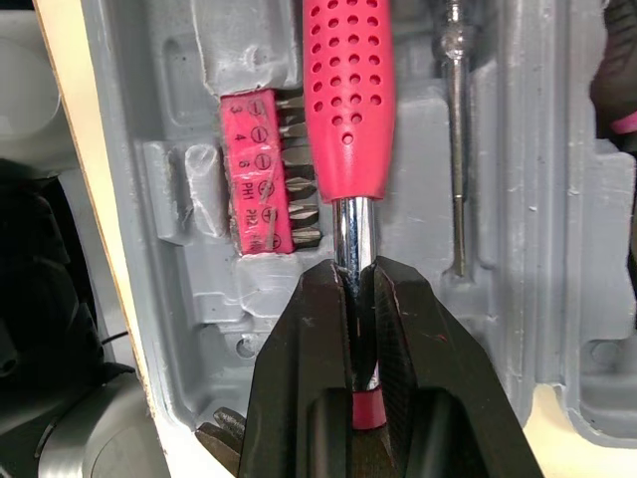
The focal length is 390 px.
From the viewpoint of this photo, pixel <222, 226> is 12.0 centimetres away.
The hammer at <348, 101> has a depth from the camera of 9.0 centimetres.
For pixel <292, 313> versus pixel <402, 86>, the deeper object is pixel <402, 86>.
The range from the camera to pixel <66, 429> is 22.8 centimetres.
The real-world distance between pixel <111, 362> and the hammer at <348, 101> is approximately 27.2 centimetres.
